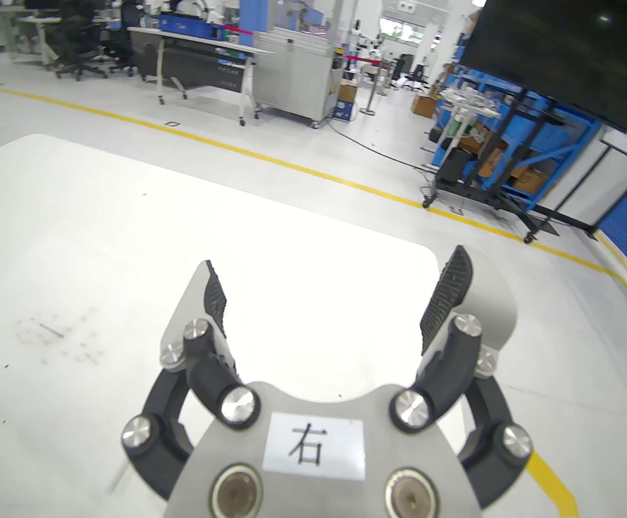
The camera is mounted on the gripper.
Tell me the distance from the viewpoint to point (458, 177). 2.07 metres
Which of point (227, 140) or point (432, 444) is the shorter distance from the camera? point (432, 444)
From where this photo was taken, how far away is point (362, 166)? 2.50 metres
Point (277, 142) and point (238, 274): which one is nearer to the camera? point (238, 274)
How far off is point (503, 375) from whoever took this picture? 1.02 metres
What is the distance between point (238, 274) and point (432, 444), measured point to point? 0.32 metres
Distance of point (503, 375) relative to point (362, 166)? 2.10 metres
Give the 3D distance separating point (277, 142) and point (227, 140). 0.53 metres
